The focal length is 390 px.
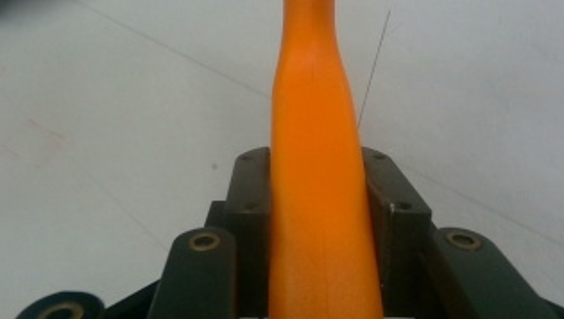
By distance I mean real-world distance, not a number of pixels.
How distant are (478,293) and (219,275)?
39 mm

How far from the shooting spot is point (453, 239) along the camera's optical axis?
7.3 cm

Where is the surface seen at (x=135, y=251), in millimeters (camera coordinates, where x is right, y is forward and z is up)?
(-69, 183, -44)

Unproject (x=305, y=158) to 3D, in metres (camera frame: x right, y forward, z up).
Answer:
(0.005, 0.091, 0.000)

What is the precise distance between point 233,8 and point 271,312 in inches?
8.82

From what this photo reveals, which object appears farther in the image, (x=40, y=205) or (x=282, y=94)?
(x=40, y=205)

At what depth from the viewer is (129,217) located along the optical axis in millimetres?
193

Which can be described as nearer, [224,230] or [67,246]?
[224,230]

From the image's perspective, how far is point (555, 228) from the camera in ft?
0.471

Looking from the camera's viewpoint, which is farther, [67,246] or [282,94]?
[67,246]

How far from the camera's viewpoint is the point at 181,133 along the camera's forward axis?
0.212 m

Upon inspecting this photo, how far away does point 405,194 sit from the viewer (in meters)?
0.082

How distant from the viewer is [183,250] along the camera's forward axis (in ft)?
0.224

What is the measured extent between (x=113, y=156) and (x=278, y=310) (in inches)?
6.81

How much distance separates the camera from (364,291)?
7.5 cm

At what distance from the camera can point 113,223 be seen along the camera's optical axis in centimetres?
19.4

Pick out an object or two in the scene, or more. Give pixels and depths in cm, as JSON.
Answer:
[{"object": "orange handle", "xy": [317, 122], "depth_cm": 9.6}]

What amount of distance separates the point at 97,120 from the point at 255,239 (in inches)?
7.65
